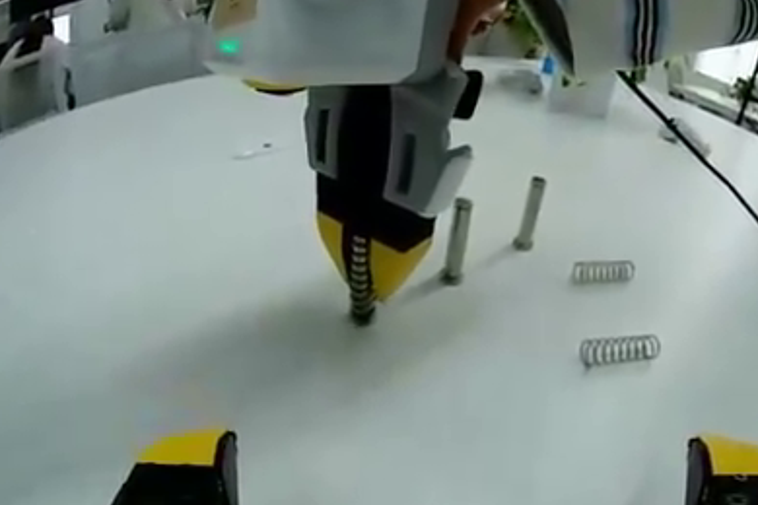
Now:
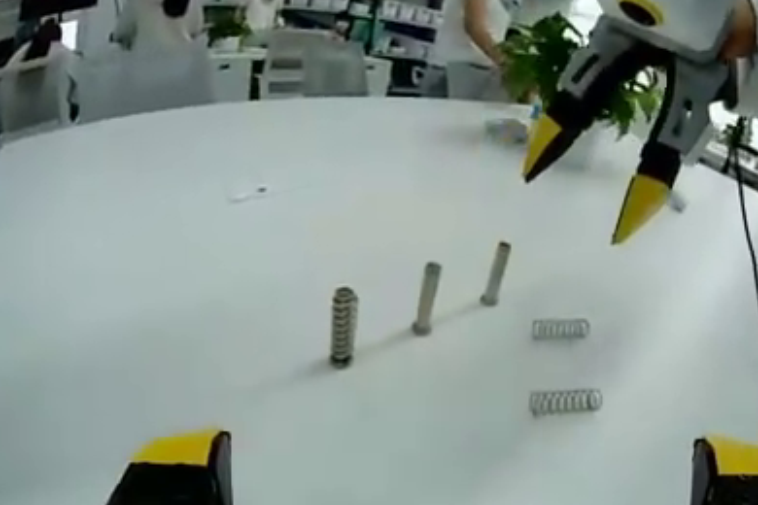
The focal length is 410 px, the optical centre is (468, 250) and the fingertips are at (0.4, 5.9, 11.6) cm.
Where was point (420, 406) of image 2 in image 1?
[456, 364]
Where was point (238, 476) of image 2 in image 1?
[246, 469]
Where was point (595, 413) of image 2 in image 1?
[652, 362]
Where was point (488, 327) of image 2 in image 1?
[524, 273]
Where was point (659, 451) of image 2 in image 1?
[720, 399]
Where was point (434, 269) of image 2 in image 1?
[464, 205]
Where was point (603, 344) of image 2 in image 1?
[651, 288]
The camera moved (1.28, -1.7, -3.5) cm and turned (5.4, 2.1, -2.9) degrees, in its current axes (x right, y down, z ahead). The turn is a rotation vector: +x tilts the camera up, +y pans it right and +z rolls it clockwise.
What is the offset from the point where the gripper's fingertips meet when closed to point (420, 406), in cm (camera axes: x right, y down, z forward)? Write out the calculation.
Same point in image 1: (456, 364)
Lens distortion: too large to triangulate
Estimated depth ≈ 24.5 cm
Right of the camera ≈ -3.0 cm
Down from the camera ≈ 9.9 cm
From the fingertips = (right, down, depth) − fingertips = (-3.0, 9.9, 24.5) − (0.4, 5.9, 11.6) = (-3.4, 4.0, 12.9) cm
Would closing now pinch that exact spot? no
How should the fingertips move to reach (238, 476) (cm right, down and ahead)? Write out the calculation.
Same point in image 1: (246, 469)
Lens distortion: too large to triangulate
Estimated depth ≈ 16.7 cm
Right of the camera ≈ -12.1 cm
Down from the camera ≈ 11.9 cm
From the fingertips = (right, down, depth) − fingertips = (-12.1, 11.9, 16.7) − (0.4, 5.9, 11.6) = (-12.5, 6.0, 5.1) cm
Would closing now pinch that exact spot? no
